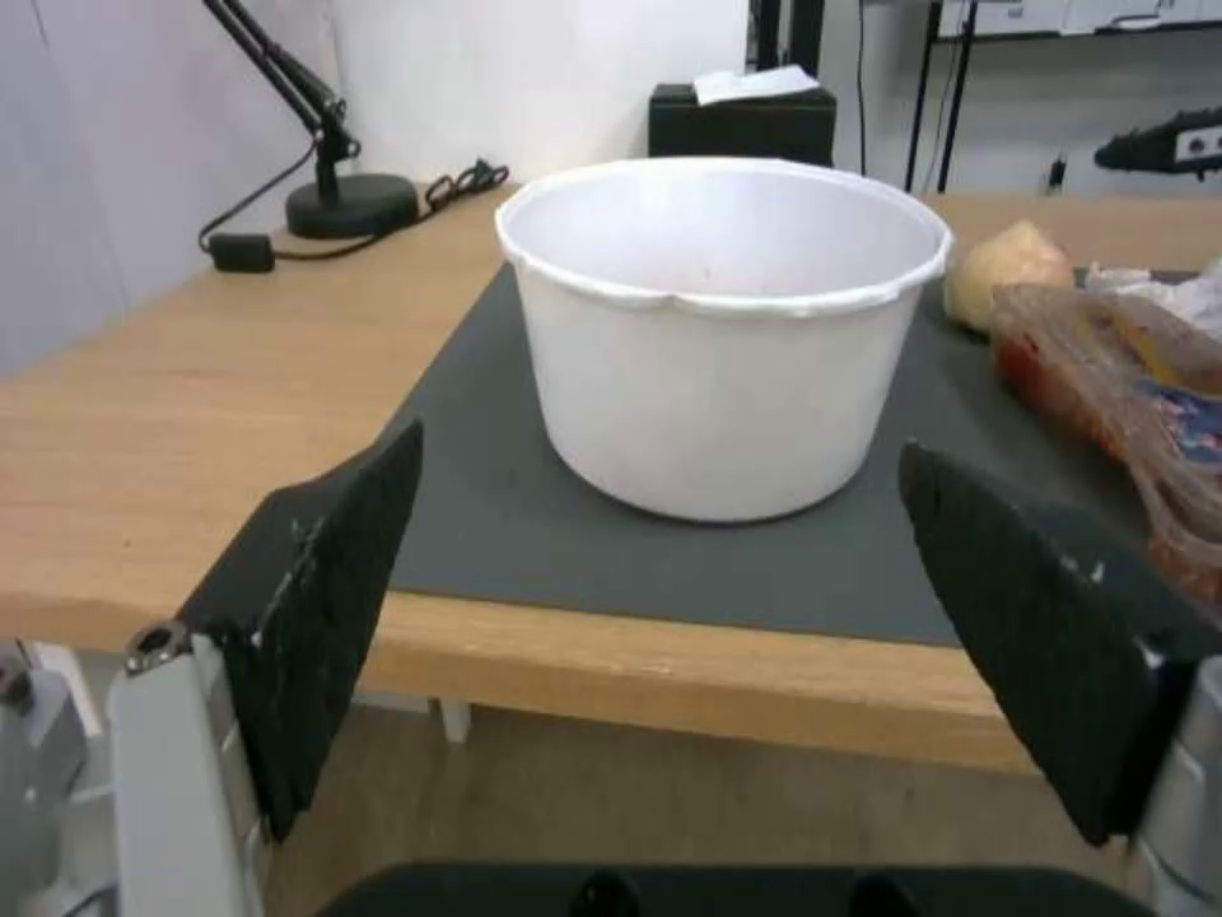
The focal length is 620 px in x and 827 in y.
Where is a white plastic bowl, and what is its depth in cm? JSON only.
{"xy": [719, 307], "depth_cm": 22.3}
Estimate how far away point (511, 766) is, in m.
1.110
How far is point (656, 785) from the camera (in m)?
1.080
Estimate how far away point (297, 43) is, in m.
0.840
